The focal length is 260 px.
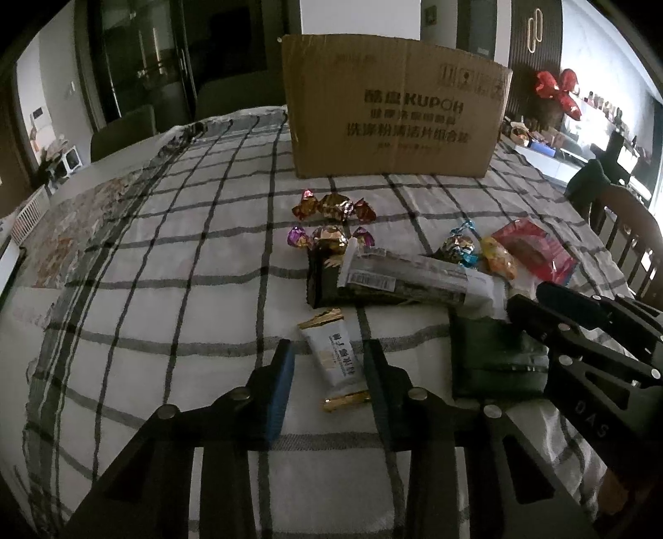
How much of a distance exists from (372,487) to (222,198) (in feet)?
0.876

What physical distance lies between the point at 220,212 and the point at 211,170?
0.116 metres

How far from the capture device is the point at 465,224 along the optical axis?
185 mm

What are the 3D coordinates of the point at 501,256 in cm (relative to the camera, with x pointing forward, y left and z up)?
(15.1, -12.3, 1.9)

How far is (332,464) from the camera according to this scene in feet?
0.312

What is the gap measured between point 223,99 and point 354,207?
665 millimetres

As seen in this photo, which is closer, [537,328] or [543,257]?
[537,328]

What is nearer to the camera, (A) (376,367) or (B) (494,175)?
(A) (376,367)

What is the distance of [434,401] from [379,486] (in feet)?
0.189

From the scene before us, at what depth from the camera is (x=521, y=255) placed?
16.9 centimetres

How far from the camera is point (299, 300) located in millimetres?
153

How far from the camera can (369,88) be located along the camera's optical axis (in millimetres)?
174

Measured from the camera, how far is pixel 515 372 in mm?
106

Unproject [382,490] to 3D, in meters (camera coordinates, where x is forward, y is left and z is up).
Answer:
(0.085, -0.024, -0.094)

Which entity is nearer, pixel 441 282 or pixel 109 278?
pixel 441 282

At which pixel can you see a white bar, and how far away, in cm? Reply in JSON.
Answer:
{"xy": [334, 361], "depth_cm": 12.1}

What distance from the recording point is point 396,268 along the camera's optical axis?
0.460 feet

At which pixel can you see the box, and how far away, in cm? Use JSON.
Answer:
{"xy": [394, 112], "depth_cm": 19.3}

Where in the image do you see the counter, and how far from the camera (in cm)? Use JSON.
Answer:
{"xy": [174, 265], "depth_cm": 17.9}

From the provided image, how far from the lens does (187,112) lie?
1.170 meters
